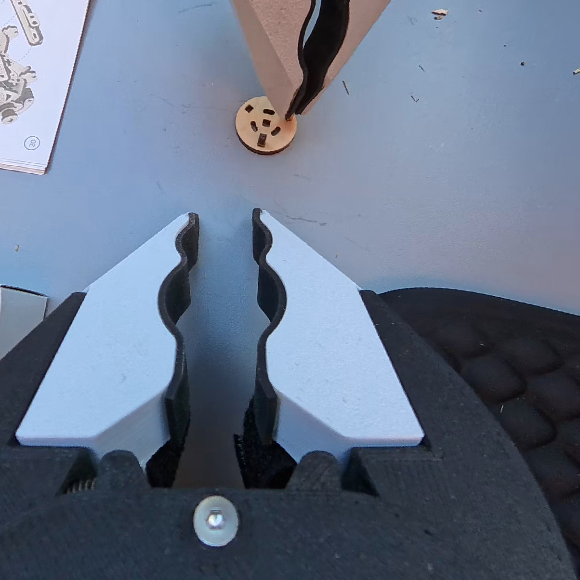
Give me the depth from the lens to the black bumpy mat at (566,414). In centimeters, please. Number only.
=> 14.7
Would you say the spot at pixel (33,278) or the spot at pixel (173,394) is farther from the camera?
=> spot at pixel (33,278)
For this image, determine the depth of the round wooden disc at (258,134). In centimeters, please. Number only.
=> 15.7
